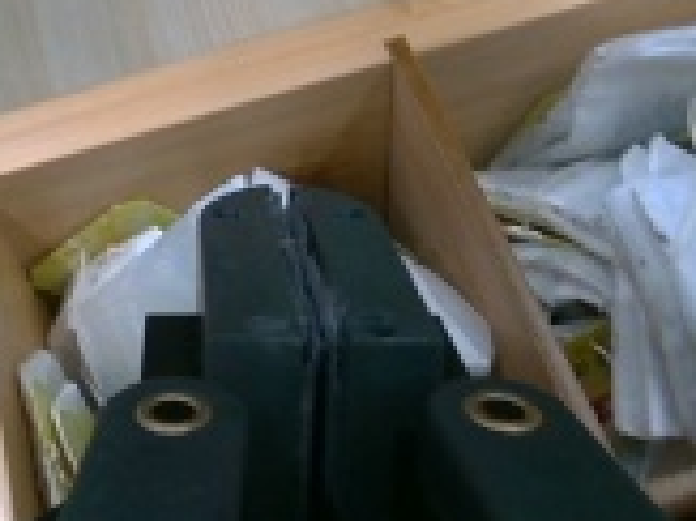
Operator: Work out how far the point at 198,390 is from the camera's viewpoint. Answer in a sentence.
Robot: It's 0.075 meters away.
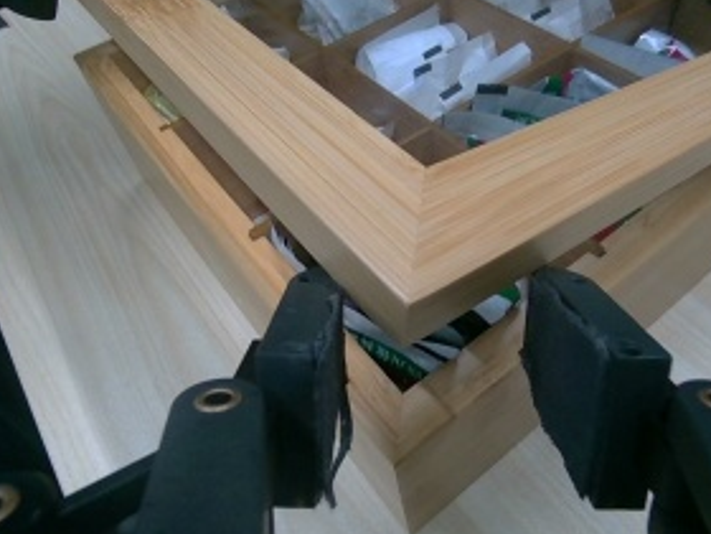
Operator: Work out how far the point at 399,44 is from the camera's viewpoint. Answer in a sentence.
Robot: It's 0.236 meters away.
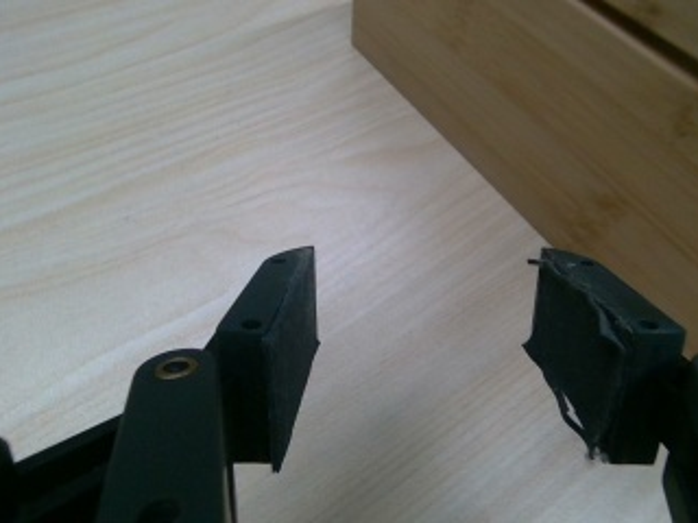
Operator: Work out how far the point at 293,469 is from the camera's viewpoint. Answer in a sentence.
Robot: It's 0.129 meters away.
